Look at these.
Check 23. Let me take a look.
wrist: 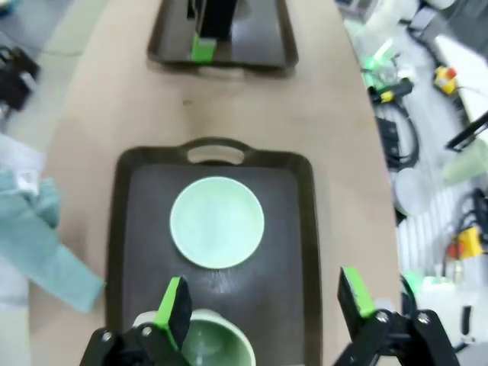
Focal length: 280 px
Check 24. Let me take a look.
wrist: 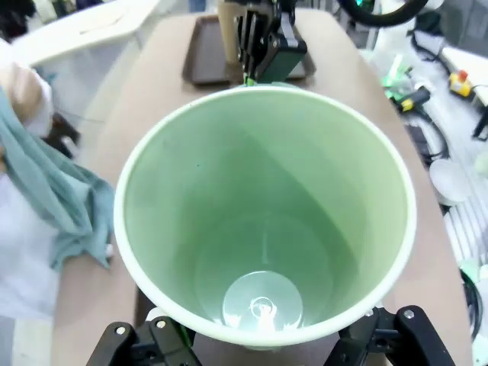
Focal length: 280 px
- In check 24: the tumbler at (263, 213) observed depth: 16.6 cm
